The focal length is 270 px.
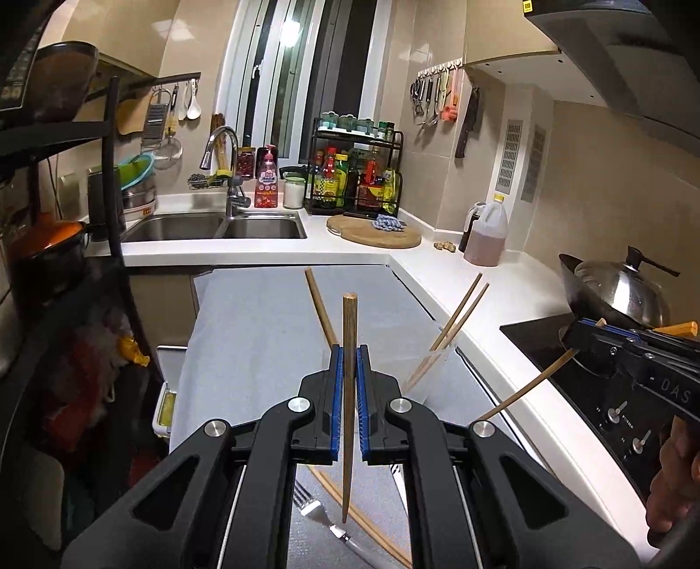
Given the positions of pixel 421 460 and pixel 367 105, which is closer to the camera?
pixel 421 460

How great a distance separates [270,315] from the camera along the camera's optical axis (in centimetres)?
53.6

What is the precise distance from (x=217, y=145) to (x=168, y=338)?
860mm

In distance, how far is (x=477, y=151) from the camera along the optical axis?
0.83m

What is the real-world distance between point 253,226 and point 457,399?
95.9cm

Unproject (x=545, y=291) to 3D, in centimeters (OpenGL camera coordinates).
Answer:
(66.3, -2.5, -74.3)

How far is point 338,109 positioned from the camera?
1134 millimetres

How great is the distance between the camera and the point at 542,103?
63.1 centimetres

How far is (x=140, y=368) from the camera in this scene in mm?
663

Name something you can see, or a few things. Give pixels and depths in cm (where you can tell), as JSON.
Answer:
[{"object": "dark chopstick", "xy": [348, 394]}, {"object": "clear cup", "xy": [430, 371]}, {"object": "grey mat", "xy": [254, 332], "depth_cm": 48.3}, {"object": "fork", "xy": [314, 511], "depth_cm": 22.1}]

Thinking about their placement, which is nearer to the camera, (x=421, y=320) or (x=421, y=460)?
(x=421, y=460)

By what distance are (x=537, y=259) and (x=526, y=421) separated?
781mm

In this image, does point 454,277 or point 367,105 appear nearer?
point 454,277

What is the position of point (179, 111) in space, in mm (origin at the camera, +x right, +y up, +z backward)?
(-766, 771, -833)

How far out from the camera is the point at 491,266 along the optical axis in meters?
0.86

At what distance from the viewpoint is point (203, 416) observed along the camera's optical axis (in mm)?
306

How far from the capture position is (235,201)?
992mm

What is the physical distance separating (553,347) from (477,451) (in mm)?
582
